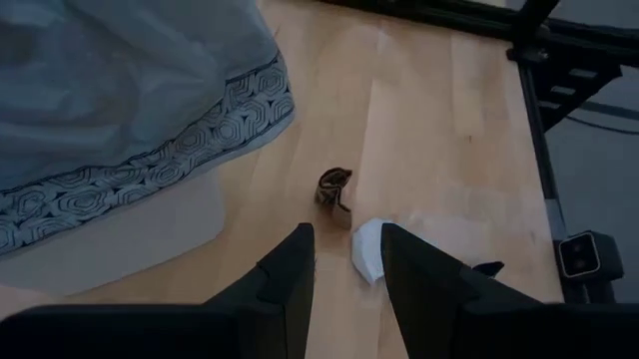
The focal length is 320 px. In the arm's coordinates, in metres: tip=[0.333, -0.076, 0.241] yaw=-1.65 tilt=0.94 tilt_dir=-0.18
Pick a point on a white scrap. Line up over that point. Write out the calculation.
White scrap: pixel (368, 248)
Going straight down, the gripper lands at: (298, 341)
Gap right in the image ≈ 0.071 m
Gap up in the image ≈ 0.091 m
Image right, in the arm's axes = (cos(yaw), sin(yaw)) = (cos(-1.65), sin(-1.65)) = (-0.079, -0.997)
Image up, in the arm's axes = (-sin(yaw), cos(yaw)) = (0.997, -0.079)
Move = gap right × image right + gap up × image up = 0.071 × (-0.079, -0.997) + 0.091 × (0.997, -0.079) = (0.085, -0.078) m
Target = tip + move = (0.333, -0.076) + (0.085, -0.078) = (0.418, -0.154) m
Distance to move = √(0.085² + (-0.078)²) = 0.115 m
Lined up already (within 0.02 m)? 0.115 ≥ 0.02, so no
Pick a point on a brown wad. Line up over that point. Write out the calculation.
Brown wad: pixel (334, 187)
Going straight down, the gripper lands at: (298, 341)
Gap right in the image ≈ 0.027 m
Gap up in the image ≈ 0.139 m
Image right, in the arm's axes = (cos(yaw), sin(yaw)) = (cos(-1.65), sin(-1.65)) = (-0.079, -0.997)
Image up, in the arm's axes = (-sin(yaw), cos(yaw)) = (0.997, -0.079)
Move = gap right × image right + gap up × image up = 0.027 × (-0.079, -0.997) + 0.139 × (0.997, -0.079) = (0.136, -0.038) m
Target = tip + move = (0.333, -0.076) + (0.136, -0.038) = (0.469, -0.114) m
Distance to move = √(0.136² + (-0.038)²) = 0.141 m
Lined up already (within 0.02 m)? 0.141 ≥ 0.02, so no
